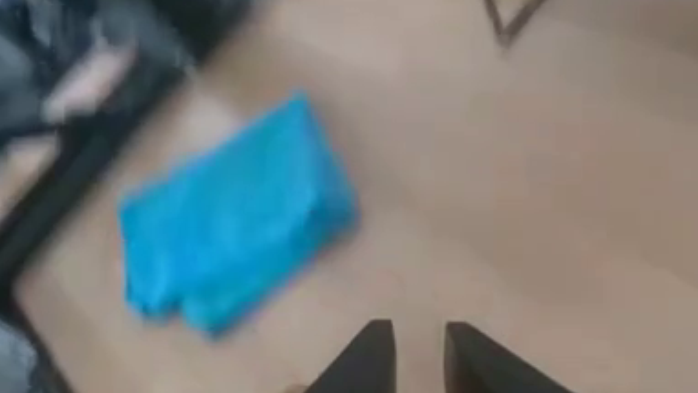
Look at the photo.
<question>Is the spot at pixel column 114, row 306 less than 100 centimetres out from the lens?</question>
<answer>yep</answer>
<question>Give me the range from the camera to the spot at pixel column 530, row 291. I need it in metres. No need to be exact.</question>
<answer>0.36 metres</answer>
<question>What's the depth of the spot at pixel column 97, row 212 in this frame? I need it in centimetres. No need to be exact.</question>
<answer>63 centimetres</answer>
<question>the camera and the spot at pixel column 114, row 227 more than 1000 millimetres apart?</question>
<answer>nope</answer>
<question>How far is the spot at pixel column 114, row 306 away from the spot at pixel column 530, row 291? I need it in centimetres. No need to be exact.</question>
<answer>38 centimetres</answer>
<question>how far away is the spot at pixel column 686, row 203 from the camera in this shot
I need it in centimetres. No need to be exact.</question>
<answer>34 centimetres</answer>
